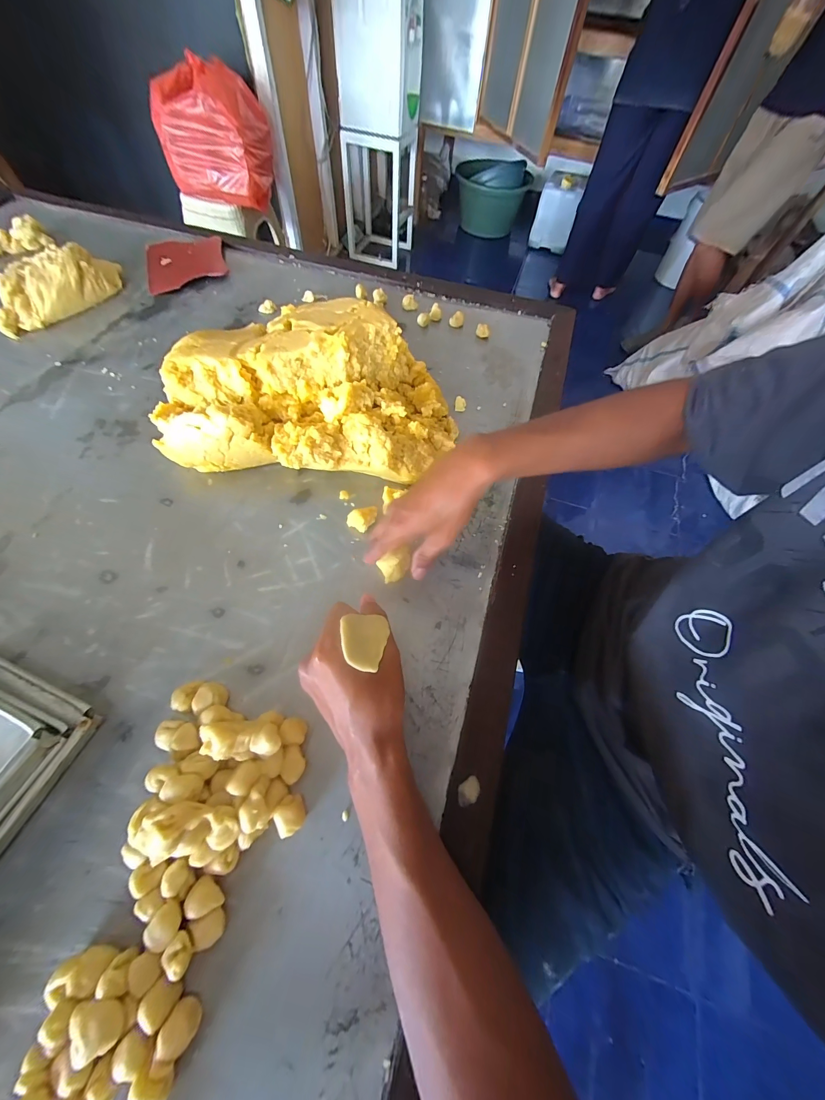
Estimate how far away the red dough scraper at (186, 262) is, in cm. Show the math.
Opposite edges: (146, 271), (224, 255)
Real span ≈ 14.3 cm
Span in pixels = sqrt((224 - 146)^2 + (271 - 255)^2) = 80 px
Focal length ≈ 350 px
Distance from the camera = focal length * real span / span in pixels = 350 * 14.3 / 80 = 62.6 cm
